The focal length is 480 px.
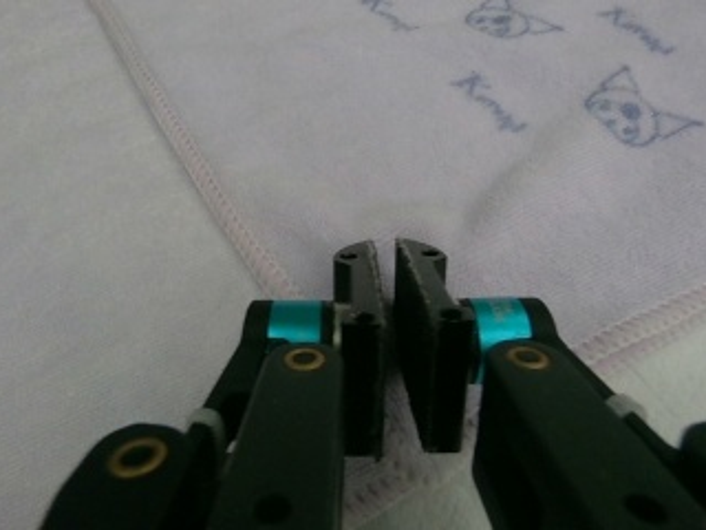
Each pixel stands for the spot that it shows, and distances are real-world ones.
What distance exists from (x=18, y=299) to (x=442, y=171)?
15.3 cm

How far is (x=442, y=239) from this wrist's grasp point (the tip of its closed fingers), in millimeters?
45

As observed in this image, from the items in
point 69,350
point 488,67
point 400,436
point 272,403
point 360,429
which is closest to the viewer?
point 272,403

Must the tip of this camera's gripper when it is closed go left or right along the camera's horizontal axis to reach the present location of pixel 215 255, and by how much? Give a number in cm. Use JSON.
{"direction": "left", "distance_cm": 4.9}

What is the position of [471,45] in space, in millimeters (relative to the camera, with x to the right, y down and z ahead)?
(49, -92, 203)

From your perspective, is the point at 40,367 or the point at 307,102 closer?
the point at 40,367

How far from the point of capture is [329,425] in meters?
0.057

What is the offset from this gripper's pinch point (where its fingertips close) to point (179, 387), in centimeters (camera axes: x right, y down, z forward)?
(-5.0, 2.4, 1.2)

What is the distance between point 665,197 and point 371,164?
0.315ft

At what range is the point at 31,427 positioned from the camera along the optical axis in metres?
0.139

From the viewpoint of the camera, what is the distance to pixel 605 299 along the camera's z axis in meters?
0.132

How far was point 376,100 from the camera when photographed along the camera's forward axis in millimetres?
189

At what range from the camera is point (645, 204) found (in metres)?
0.156

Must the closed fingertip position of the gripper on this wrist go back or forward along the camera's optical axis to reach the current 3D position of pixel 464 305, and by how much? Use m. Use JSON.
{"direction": "back", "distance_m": 0.025}

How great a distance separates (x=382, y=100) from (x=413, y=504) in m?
0.145

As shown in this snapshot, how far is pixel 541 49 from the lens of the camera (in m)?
0.198

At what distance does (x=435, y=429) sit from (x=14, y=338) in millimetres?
144

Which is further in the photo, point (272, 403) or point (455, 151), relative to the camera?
point (455, 151)

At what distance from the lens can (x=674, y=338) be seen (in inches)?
4.84

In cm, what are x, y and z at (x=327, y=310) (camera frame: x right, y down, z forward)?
(-0.5, 0.8, 8.6)

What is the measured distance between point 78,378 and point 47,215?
7.0 cm

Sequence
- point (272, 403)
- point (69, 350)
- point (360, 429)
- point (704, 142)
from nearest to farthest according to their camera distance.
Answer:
point (272, 403), point (360, 429), point (69, 350), point (704, 142)

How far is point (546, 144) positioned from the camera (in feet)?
0.562

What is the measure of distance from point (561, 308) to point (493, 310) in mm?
57

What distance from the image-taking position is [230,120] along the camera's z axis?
19.0cm

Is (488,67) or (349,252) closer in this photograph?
(349,252)

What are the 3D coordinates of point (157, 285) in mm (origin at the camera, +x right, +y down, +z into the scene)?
(-62, 7, 148)
